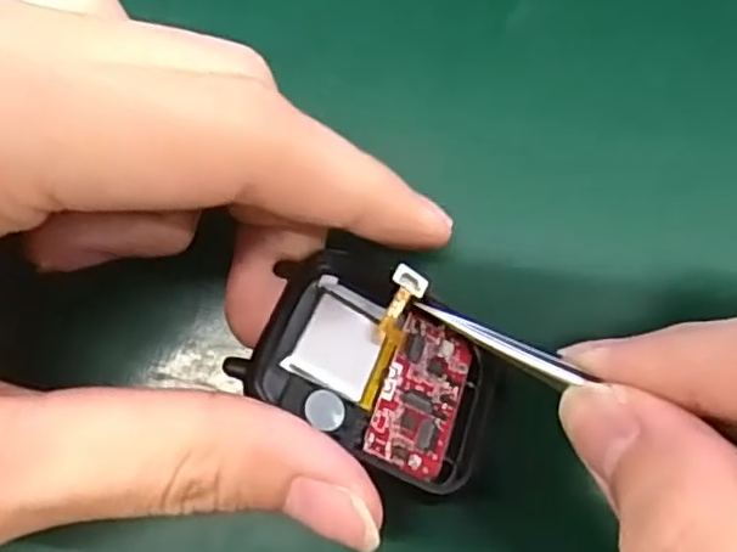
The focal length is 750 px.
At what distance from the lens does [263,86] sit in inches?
4.35

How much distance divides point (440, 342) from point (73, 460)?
6.8 centimetres

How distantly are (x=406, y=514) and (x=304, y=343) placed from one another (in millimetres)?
41

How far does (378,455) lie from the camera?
12.9 centimetres

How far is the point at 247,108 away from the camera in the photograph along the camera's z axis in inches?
4.20

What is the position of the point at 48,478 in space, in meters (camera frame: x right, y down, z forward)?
(-0.046, 0.029, 0.106)

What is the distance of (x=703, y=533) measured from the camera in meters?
0.098

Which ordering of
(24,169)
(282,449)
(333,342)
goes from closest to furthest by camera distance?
(24,169) → (282,449) → (333,342)

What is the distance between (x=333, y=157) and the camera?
11.9 centimetres

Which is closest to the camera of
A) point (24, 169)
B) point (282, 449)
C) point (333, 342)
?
point (24, 169)

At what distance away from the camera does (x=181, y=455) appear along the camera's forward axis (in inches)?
4.37

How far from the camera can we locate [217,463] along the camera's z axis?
111mm

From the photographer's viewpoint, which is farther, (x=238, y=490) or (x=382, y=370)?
(x=382, y=370)

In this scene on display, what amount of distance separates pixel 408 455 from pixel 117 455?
0.049 m

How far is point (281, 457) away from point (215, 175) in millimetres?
43

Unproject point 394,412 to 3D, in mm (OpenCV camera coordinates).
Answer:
(5, 24, 134)

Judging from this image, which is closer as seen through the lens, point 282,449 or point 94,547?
point 282,449

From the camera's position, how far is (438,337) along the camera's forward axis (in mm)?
144

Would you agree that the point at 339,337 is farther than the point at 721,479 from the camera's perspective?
Yes

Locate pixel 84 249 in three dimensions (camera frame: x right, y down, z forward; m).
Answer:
(-0.053, -0.005, 0.139)

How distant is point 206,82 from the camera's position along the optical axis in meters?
0.104
